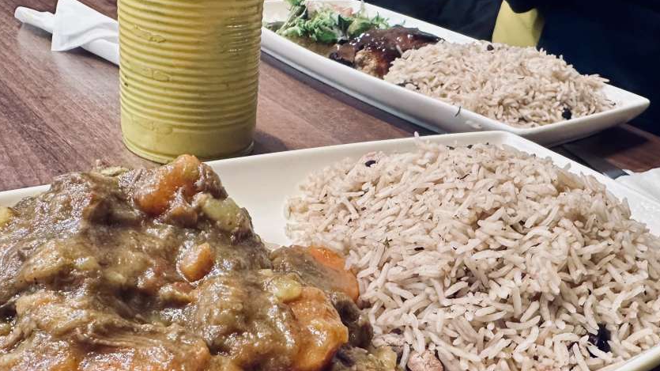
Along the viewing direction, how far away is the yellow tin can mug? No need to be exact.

39 cm

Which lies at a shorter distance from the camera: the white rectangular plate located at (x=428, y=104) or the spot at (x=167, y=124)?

The spot at (x=167, y=124)

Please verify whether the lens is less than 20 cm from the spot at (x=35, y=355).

No

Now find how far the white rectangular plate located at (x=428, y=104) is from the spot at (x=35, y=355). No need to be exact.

33 cm

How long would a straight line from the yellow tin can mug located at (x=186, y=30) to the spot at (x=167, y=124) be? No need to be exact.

5 cm

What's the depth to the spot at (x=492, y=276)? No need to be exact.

35 cm

